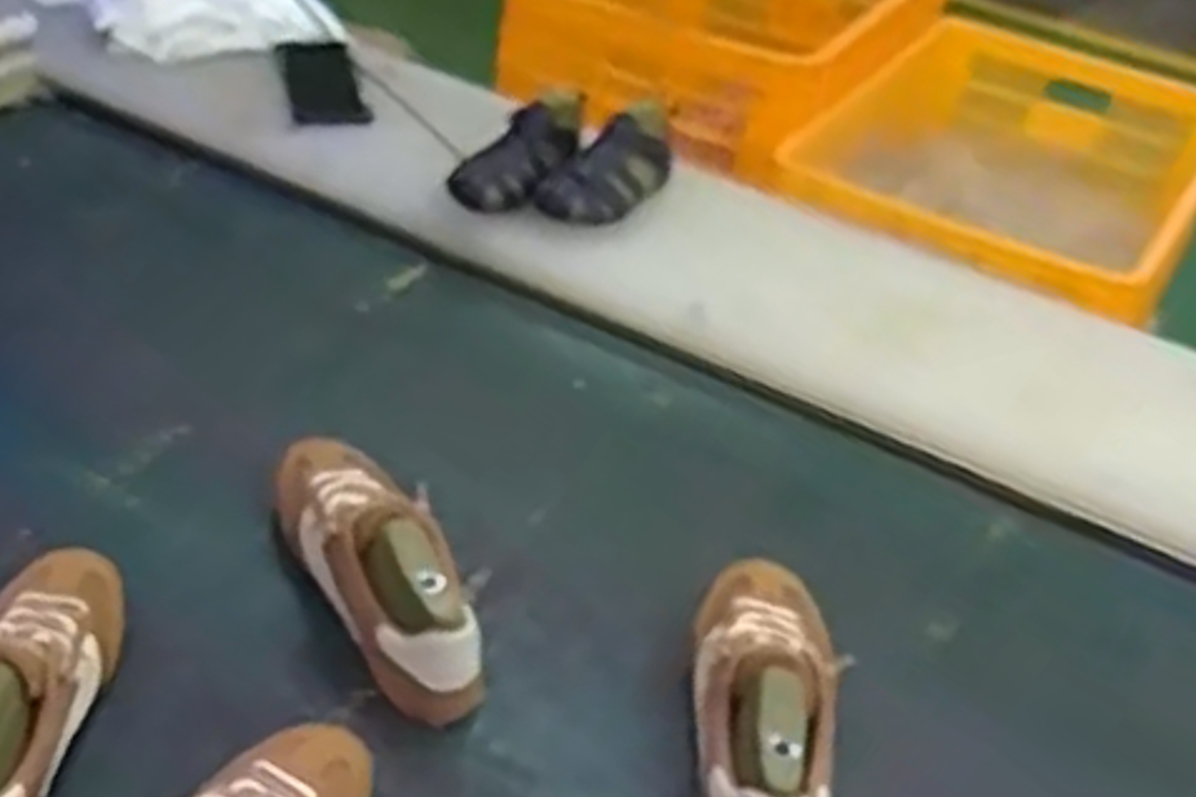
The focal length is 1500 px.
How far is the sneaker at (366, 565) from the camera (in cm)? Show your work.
Edge pixels: (299, 439), (474, 710)
Actual size parallel to the image plane: about 20.8 cm
Size in the image = sqrt((474 - 299)^2 + (710 - 439)^2) = 323 px
Distance from the camera = focal length * actual size / size in the image = 1500 * 20.8 / 323 = 96.6 cm
